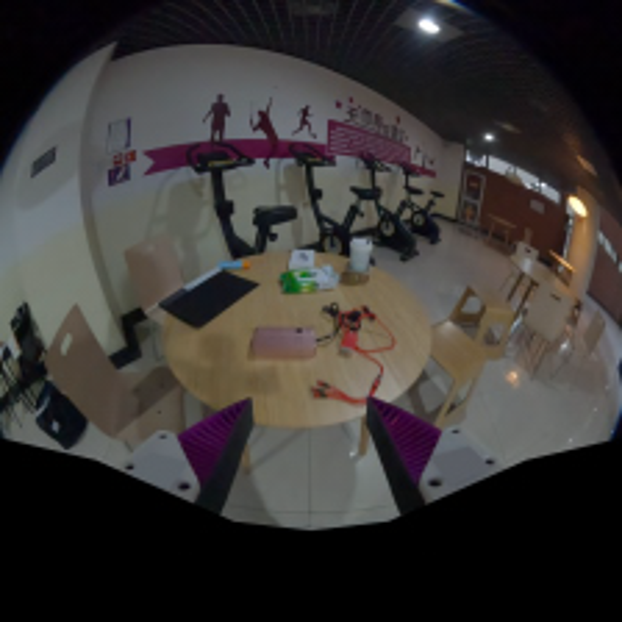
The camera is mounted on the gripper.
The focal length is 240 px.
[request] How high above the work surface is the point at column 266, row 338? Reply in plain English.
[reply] It's 3.3 centimetres up.
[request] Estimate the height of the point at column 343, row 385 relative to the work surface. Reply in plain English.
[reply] Its height is 0.0 centimetres.
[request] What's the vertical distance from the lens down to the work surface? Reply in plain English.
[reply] The camera is at 45.6 centimetres.
